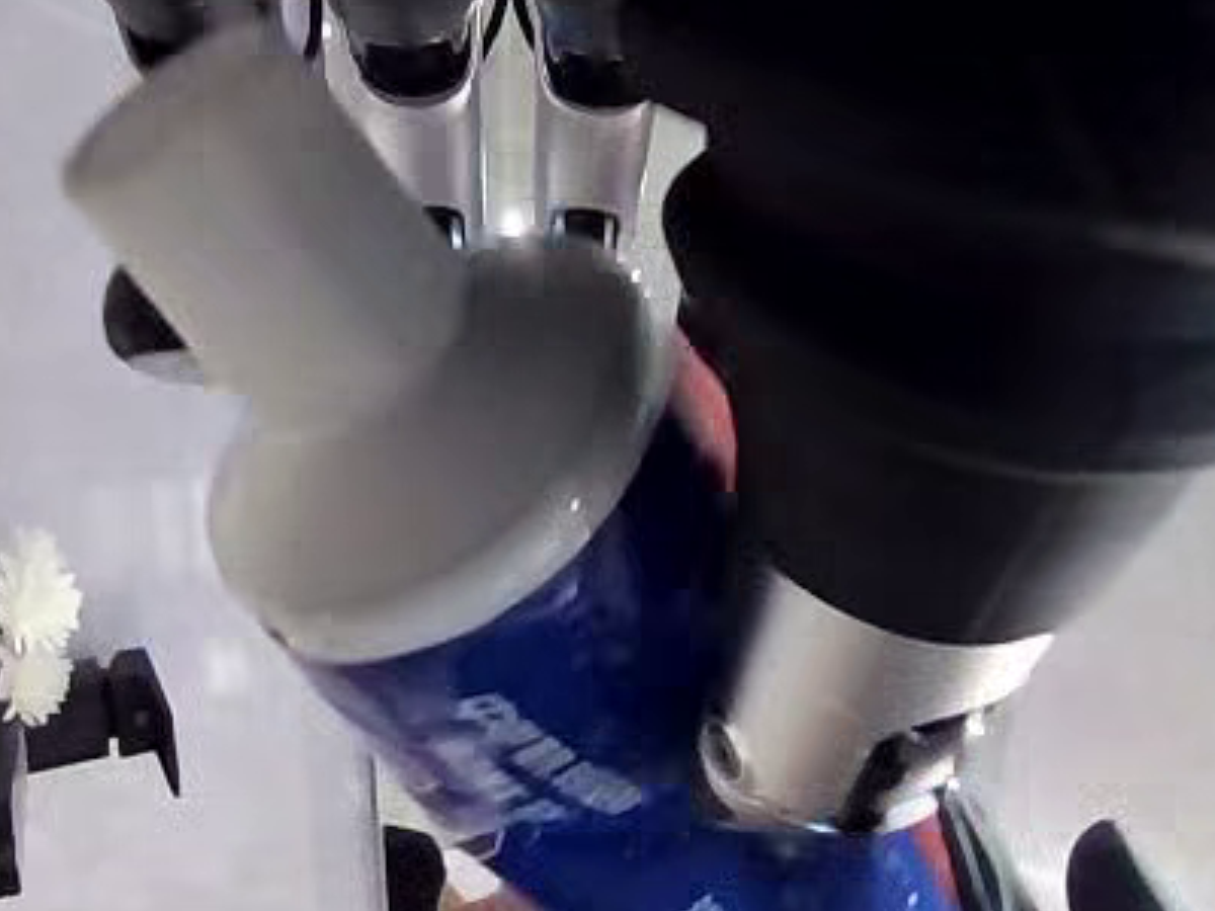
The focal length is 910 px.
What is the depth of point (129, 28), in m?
0.085
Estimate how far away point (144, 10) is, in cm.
8.0
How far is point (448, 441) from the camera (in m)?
0.082
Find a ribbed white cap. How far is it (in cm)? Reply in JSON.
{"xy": [232, 183], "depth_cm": 7.4}
